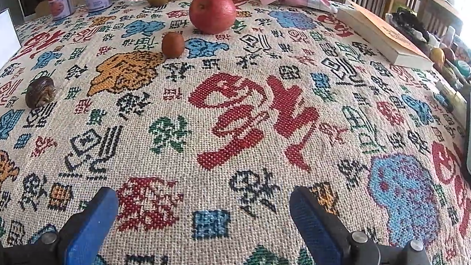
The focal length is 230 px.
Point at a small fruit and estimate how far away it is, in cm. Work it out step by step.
Pixel: (172, 44)
Edge pixels: (161, 45), (185, 45)
Span in the image = 185 - 161 = 24 px
Physical span ≈ 2.8 cm
Distance from the camera = focal length * physical span / span in the image = 230 * 2.8 / 24 = 26.8 cm
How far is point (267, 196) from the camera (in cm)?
14.8
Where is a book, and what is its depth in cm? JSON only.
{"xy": [385, 37], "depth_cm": 28.8}
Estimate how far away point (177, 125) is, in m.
0.195
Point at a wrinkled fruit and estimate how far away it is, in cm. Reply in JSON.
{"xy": [40, 92], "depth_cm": 20.6}
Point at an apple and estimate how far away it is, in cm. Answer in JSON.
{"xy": [212, 11], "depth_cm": 28.1}
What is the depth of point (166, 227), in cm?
13.4
